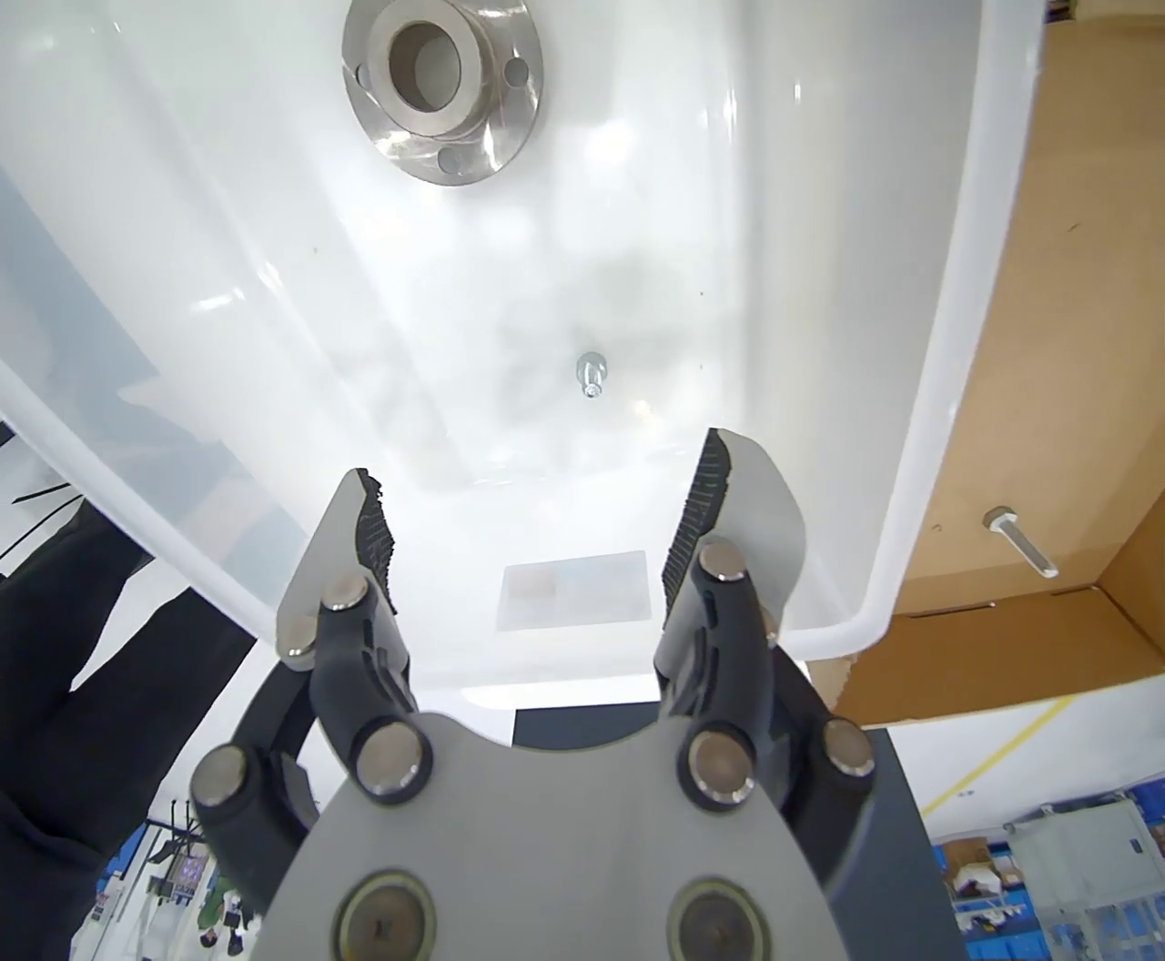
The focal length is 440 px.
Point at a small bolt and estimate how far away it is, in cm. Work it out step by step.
Location: (588, 376)
Edge pixels: (592, 351), (592, 397)
Apparent span = 397 - 351 = 46 px
True span ≈ 1.8 cm
Depth = focal length * true span / apparent span = 440 * 1.8 / 46 = 17.2 cm
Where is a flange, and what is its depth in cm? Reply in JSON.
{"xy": [443, 88], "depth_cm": 11.4}
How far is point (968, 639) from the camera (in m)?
0.26
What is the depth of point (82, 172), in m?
0.13
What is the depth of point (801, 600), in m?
0.14
